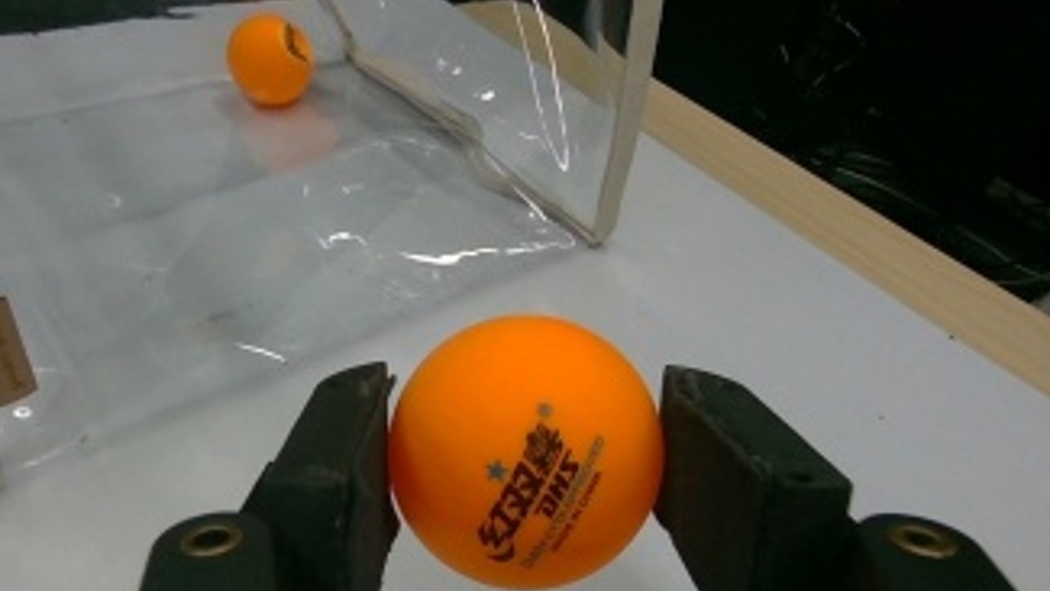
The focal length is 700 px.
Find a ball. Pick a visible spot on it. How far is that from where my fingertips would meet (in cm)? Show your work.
Where the fingertips would meet: pixel (522, 433), depth ≈ 11.2 cm
Ball: pixel (521, 437), depth ≈ 8.3 cm
Forward = object depth - fingertip depth = 8.3 - 11.2 = -2.9 cm
Right of the fingertips ≈ -0.2 cm
Down from the fingertips ≈ -0.2 cm
Total distance = sqrt(forward^2 + right^2 + down^2) = sqrt((-2.9)^2 + (-0.2)^2 + (-0.2)^2) = 2.9 cm
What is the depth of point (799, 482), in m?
0.072
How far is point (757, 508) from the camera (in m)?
0.074
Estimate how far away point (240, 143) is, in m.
0.322
